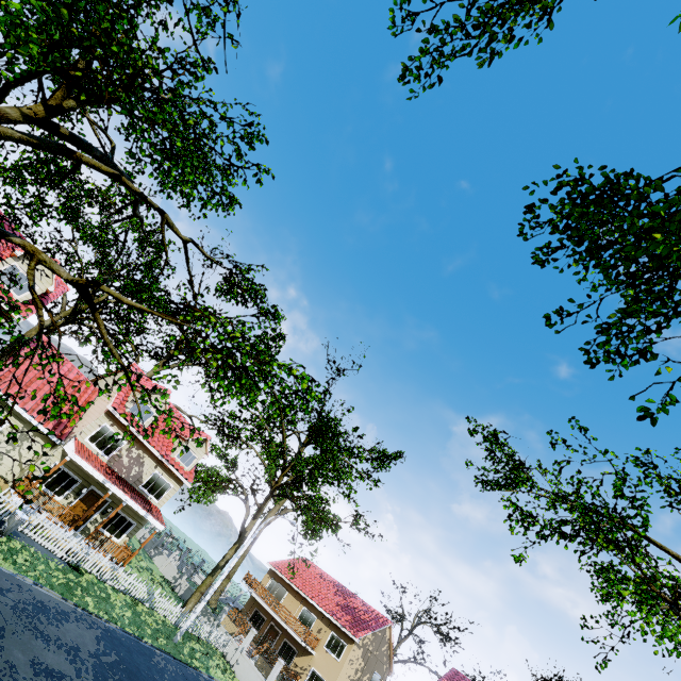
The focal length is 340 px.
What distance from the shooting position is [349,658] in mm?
30734

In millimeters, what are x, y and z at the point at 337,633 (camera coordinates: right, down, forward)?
(-252, 27738, 32219)

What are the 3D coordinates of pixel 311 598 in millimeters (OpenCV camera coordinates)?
(-3000, 26452, 34906)

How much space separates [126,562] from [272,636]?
21.5 m

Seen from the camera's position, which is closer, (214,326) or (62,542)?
(214,326)

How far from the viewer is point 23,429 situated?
19.3m

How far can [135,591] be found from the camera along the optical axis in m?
21.3

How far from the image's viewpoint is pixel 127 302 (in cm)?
568

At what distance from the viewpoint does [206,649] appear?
2300 cm

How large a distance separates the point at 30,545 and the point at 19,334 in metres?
14.7

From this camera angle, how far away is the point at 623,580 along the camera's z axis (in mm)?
20375

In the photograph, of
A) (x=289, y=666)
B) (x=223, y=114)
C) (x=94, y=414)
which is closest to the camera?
(x=223, y=114)

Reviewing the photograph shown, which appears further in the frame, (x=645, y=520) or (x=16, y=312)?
(x=645, y=520)

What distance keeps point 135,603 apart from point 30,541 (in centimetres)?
740

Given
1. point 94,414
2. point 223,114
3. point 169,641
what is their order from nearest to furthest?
point 223,114, point 169,641, point 94,414

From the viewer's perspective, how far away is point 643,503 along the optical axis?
50.2ft

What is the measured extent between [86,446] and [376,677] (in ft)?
119

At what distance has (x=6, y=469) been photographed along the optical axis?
18891 millimetres

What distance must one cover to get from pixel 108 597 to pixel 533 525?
22690mm

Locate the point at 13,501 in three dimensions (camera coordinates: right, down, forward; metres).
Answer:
(-15.34, 7.56, 15.97)

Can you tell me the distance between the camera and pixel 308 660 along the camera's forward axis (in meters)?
31.5

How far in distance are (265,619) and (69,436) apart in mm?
29103

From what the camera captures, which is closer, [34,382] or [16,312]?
[16,312]
